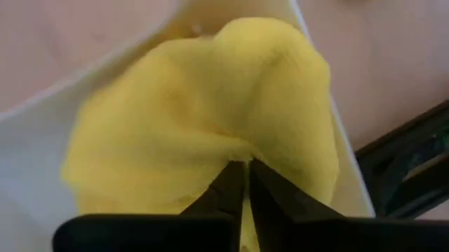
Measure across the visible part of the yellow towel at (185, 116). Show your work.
True span: about 12.3 cm
Endpoints: (76, 123), (329, 108)
Apparent span = sqrt((329 - 76)^2 + (123 - 108)^2) = 253 px
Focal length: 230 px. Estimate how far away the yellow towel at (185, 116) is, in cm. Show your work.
Distance from the camera = focal length * true span / apparent span = 230 * 12.3 / 253 = 11.2 cm
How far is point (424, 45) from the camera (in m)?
0.166
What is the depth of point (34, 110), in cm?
13.4
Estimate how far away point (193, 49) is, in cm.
10.1
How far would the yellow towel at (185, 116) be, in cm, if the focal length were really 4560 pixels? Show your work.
Distance from the camera = focal length * true span / apparent span = 4560 * 12.3 / 253 = 221.7 cm
